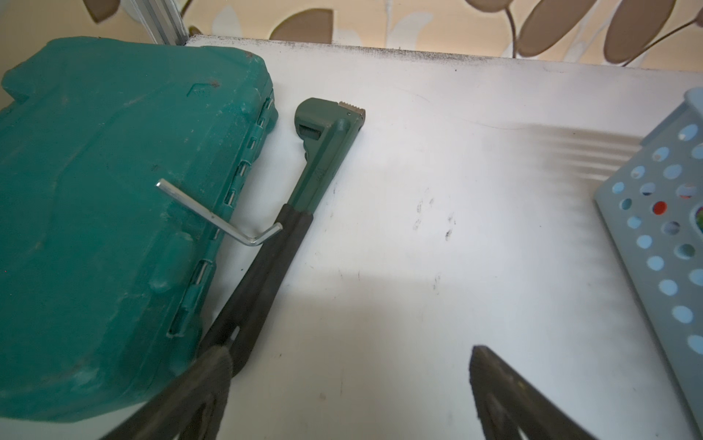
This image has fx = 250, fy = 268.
ok so the spot at (520, 278) and the spot at (115, 274), which one is further away from the camera in this shot
Return JSON.
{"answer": "spot at (520, 278)"}

Is the gap between the camera and the spot at (508, 40) smaller than 20 centimeters? Return JSON.
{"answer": false}

Depth to the spot at (159, 120), please. Use centimetres. A rough figure will do. Return JSON.
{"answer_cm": 16}

is the spot at (317, 340) nearer to camera compared to the spot at (483, 411)
Return JSON.
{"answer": false}

How far apart are the spot at (483, 411) and the spot at (317, 340) in real space, point to point, in centimetres? A rough figure will do. Return JSON.
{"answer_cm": 9}

Determine whether the spot at (254, 391) is located at a distance greater than 7 centimeters from the camera. Return JSON.
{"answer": true}

